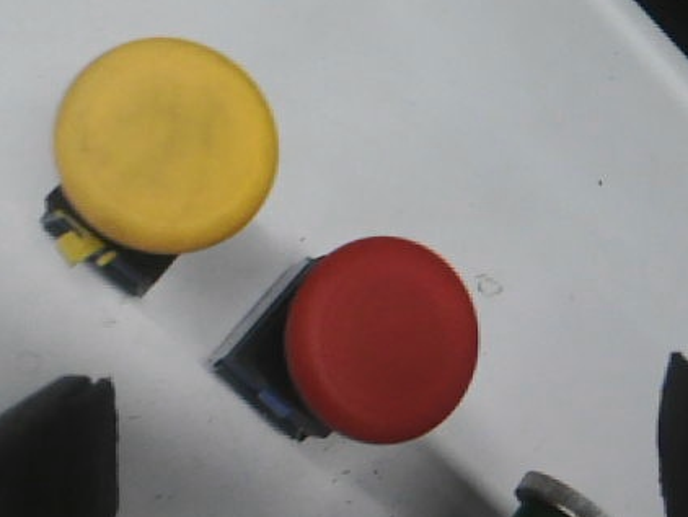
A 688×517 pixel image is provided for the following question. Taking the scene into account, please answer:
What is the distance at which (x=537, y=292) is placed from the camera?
0.24m

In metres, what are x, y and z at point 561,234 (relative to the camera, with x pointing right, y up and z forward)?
(0.069, 0.008, 0.251)

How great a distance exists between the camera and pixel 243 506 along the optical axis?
209 mm

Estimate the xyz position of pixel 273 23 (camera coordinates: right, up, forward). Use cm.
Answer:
(-2.0, 6.7, 22.9)

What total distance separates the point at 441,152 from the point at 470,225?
2.4cm

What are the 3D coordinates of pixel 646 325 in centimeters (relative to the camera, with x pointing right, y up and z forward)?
(9.8, -2.2, 25.6)

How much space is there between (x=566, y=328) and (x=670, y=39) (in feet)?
0.37

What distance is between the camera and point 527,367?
240 millimetres

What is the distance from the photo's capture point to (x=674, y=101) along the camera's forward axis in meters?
0.27

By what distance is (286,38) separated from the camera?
22.9 cm

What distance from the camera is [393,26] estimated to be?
24.1cm

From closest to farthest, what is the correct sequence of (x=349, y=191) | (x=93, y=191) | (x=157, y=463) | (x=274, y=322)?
1. (x=93, y=191)
2. (x=274, y=322)
3. (x=157, y=463)
4. (x=349, y=191)

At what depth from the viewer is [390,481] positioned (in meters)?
0.22

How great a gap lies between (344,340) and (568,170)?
13.7 centimetres

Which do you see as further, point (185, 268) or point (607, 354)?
point (607, 354)

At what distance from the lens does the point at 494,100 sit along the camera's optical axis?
249 millimetres

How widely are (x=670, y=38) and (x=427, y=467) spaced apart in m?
0.17

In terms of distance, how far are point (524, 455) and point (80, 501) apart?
0.523 ft

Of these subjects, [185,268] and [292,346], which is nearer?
[292,346]

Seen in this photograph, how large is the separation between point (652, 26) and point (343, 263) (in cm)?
18.3

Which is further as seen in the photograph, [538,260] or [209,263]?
[538,260]

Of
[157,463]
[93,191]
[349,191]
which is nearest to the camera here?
[93,191]

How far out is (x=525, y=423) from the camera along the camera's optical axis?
0.24 meters
